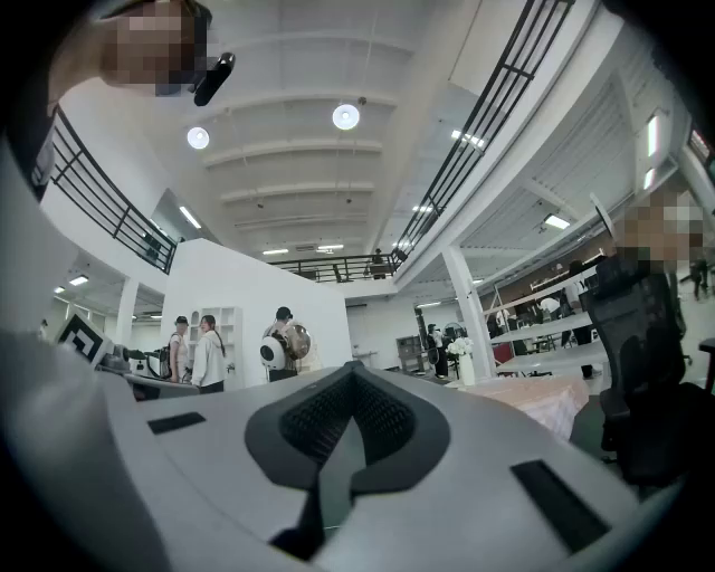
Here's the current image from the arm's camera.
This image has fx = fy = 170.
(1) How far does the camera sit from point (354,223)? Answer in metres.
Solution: 7.21
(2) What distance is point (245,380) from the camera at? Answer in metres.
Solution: 2.28
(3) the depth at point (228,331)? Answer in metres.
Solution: 2.41
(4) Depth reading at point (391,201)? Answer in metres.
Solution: 4.95
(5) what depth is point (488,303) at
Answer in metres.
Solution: 4.72
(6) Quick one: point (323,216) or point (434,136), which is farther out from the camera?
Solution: point (323,216)
